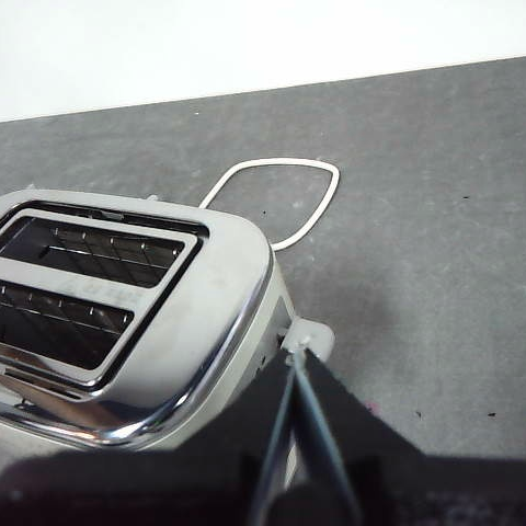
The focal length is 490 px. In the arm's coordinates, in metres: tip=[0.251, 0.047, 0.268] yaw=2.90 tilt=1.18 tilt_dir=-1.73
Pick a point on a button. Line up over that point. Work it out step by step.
Button: pixel (308, 334)
Spot straight below the gripper: below the image
Offset right in the image: about -0.020 m
Offset up in the image: about 0.100 m
Image right, in the arm's axes = (cos(yaw), sin(yaw)) = (cos(2.90), sin(2.90)) = (-0.971, 0.239)
Image up, in the arm's axes = (-sin(yaw), cos(yaw)) = (-0.239, -0.971)
Move = offset right * image right + offset up * image up = -0.020 * (-0.971, 0.239) + 0.100 * (-0.239, -0.971) = (-0.004, -0.102) m
Target = tip + move = (0.251, 0.047) + (-0.004, -0.102) = (0.247, -0.055) m
Distance to move = sqrt((-0.004)^2 + (-0.102)^2) = 0.102 m
Already lined up (within 0.02 m)? 0.102 >= 0.02, so no
